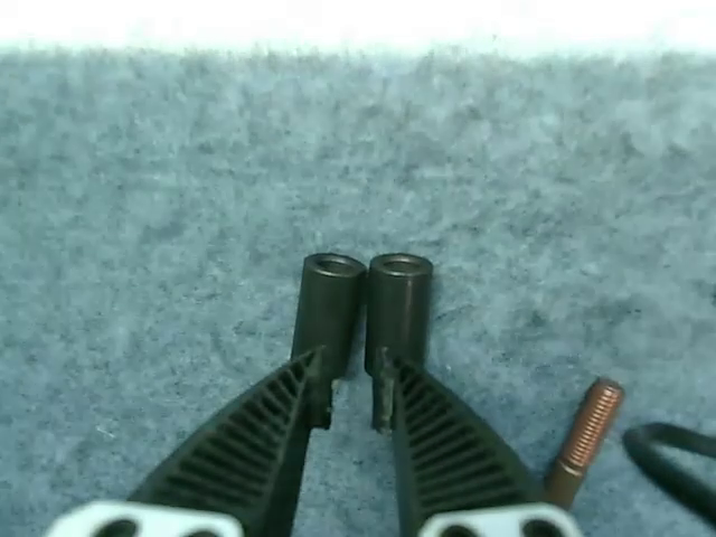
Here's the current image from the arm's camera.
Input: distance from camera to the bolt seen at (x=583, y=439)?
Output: 152 millimeters.
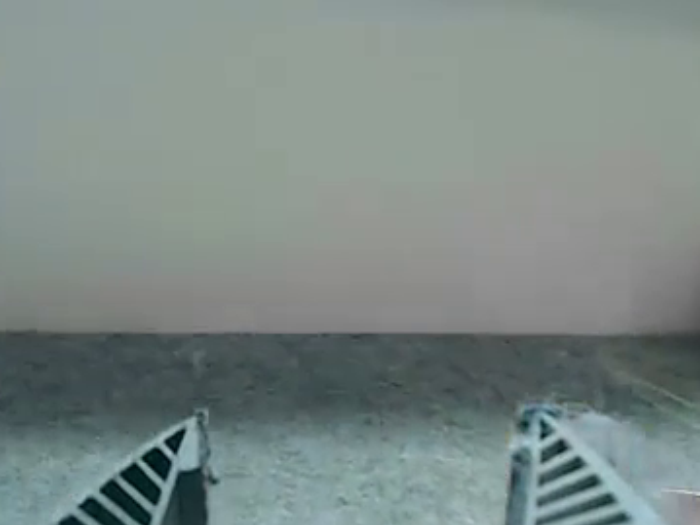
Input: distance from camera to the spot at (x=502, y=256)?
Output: 564 millimeters.
